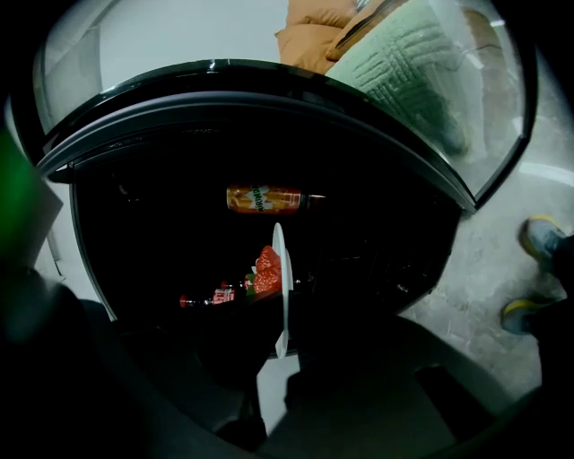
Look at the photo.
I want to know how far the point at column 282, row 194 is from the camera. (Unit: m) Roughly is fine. 0.16 meters
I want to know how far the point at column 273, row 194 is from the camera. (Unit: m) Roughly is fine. 0.16 meters
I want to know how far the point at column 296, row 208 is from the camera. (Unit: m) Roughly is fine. 0.17 meters
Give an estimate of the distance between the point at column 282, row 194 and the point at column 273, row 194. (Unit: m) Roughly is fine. 0.01 meters
